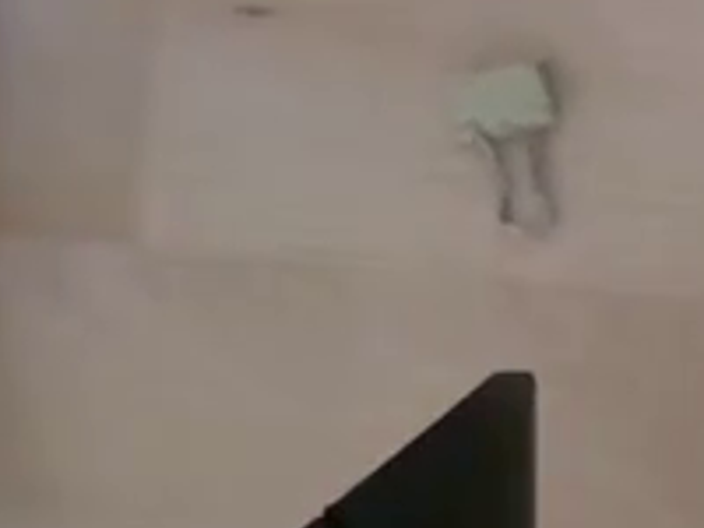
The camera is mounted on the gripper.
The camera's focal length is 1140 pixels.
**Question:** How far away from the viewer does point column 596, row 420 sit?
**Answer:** approx. 17.1 centimetres

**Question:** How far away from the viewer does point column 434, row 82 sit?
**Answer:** approx. 17.7 centimetres

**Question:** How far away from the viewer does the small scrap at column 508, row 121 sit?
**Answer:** approx. 17.3 centimetres

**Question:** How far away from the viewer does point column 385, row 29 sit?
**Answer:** approx. 18.0 centimetres

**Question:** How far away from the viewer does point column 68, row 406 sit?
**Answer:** approx. 20.4 centimetres

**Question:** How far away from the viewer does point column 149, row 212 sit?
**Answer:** approx. 19.7 centimetres

